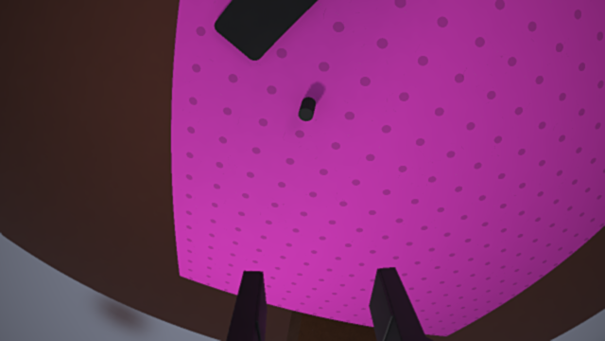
### Checking: how far is the cap @ (306, 109) from my camera right now in centimetres?
37 cm

### Relative to my gripper, is the surface at (438, 59) on the left or the right?
right

### The surface at (445, 52) is to the right of the end effector, true?
yes

### How far is the surface at (438, 59) beyond where the jaws currently end, along the gripper axis in centimetres?
26 cm

### how far left-right is the surface at (294, 105) relative to the hand
Measure in centimetres.
1 cm to the left

### In the approach direction, what's the distance between the fingertips and the surface at (445, 52) in centimetres?
26 cm

